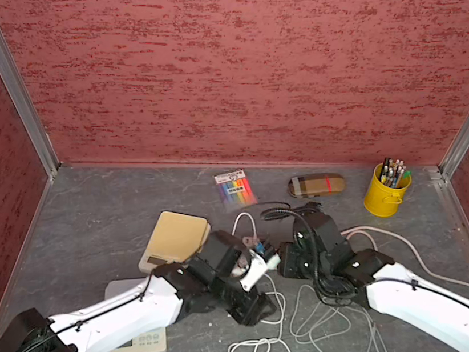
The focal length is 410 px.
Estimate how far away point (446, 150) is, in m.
1.228
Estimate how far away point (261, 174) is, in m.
1.225
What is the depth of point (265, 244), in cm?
74.4
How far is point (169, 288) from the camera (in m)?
0.597
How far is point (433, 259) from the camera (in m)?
1.040
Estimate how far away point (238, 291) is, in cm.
73.5
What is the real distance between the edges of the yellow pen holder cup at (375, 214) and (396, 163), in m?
0.176
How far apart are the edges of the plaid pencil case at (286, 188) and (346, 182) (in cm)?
17.5
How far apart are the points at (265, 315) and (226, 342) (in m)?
0.163
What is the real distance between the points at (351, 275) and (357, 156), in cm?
71.3
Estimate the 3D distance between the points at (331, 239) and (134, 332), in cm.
33.0
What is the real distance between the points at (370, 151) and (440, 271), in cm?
39.4
